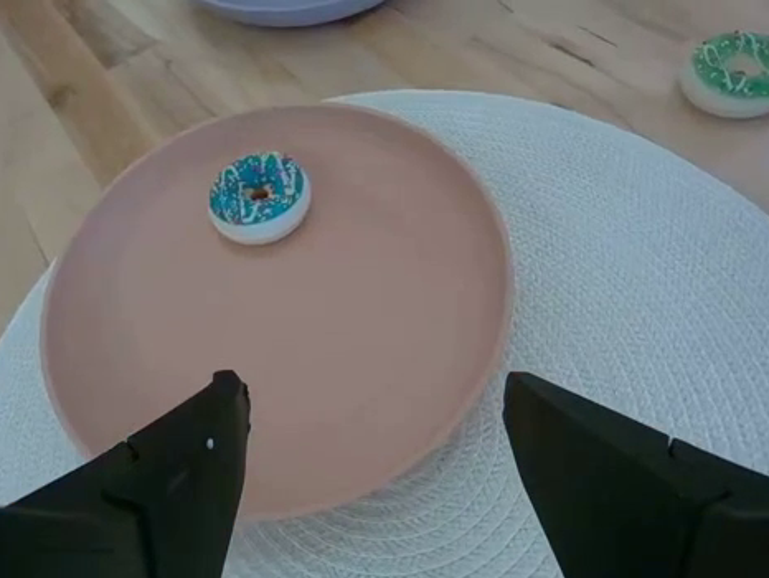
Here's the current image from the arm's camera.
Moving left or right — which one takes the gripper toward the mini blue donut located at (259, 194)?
Left.
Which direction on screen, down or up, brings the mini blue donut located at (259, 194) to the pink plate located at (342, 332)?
Down.
